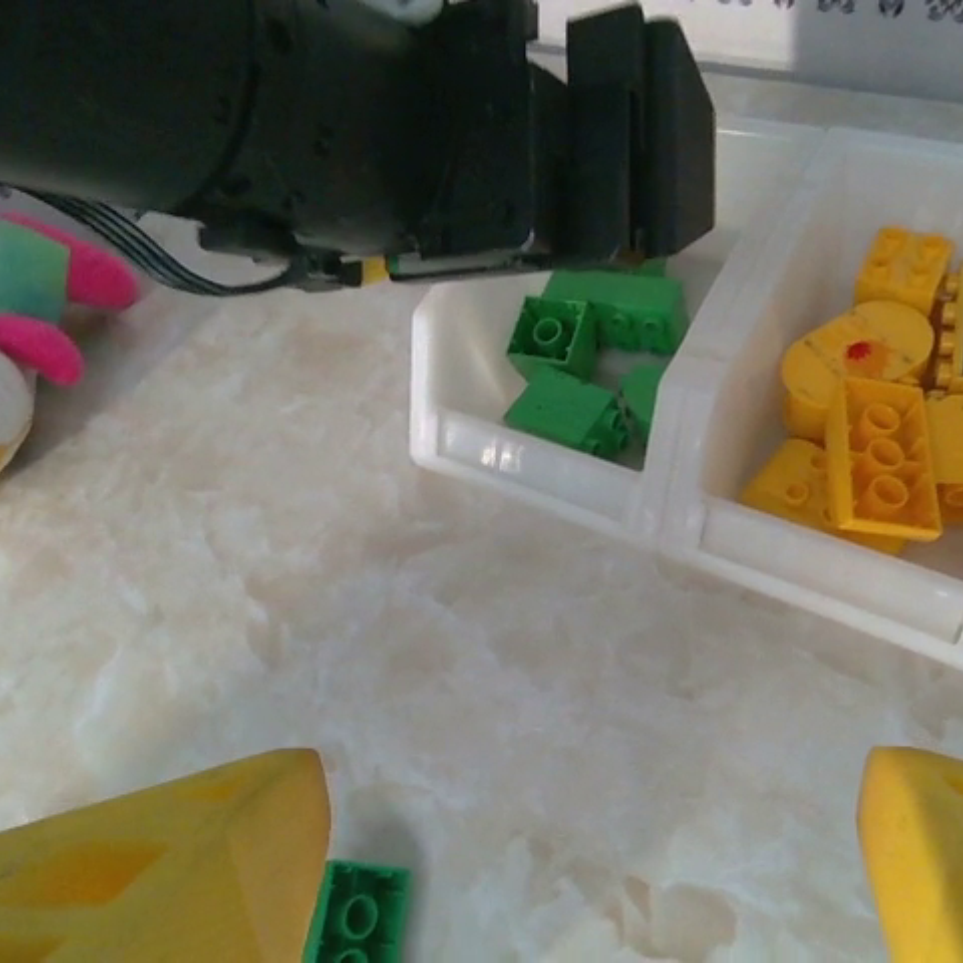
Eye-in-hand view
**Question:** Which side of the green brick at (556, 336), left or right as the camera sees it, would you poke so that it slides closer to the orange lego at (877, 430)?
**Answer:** left

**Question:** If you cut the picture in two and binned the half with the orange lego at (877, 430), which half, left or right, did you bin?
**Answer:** right

